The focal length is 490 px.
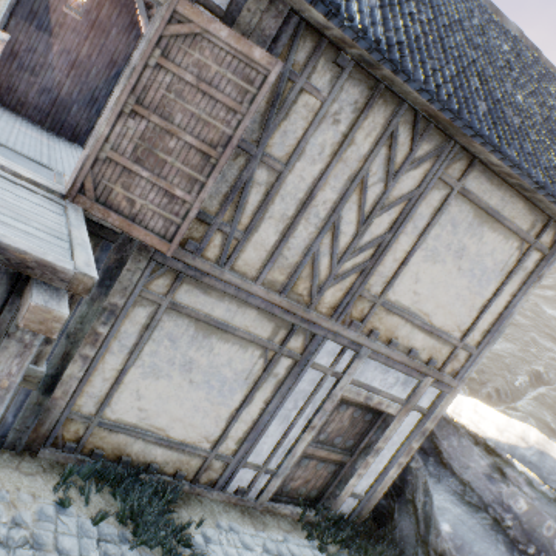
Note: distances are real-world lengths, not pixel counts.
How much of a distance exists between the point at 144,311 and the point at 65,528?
8.03ft

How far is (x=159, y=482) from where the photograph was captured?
6347 millimetres

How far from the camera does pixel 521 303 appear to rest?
831cm

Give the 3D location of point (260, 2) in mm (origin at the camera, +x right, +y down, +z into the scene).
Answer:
(-192, -2735, 4753)

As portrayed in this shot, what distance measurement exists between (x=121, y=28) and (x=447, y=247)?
6.97 metres

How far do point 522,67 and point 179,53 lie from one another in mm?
6855

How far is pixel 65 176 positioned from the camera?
604 centimetres

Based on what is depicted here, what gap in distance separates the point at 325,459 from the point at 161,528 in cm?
299

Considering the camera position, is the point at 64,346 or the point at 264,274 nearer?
the point at 64,346

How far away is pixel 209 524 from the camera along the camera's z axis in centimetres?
673

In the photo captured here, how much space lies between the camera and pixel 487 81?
22.4 feet

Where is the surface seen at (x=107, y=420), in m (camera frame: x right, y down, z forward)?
(-2.15, 1.77, 6.00)

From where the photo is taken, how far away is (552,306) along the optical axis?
6172 centimetres

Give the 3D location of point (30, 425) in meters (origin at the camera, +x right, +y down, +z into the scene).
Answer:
(-2.92, 1.73, 5.51)

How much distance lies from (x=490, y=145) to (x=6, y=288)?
17.2 feet

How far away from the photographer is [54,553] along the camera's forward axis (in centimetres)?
485

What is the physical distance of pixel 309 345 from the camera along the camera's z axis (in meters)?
6.81

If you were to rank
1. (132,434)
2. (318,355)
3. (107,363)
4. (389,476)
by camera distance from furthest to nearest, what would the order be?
1. (389,476)
2. (318,355)
3. (132,434)
4. (107,363)

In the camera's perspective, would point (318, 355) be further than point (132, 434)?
Yes

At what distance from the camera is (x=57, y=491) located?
5.49 m

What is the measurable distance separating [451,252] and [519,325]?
154ft

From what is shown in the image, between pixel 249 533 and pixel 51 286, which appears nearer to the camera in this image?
pixel 51 286

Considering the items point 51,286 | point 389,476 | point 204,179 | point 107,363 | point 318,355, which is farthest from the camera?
point 389,476
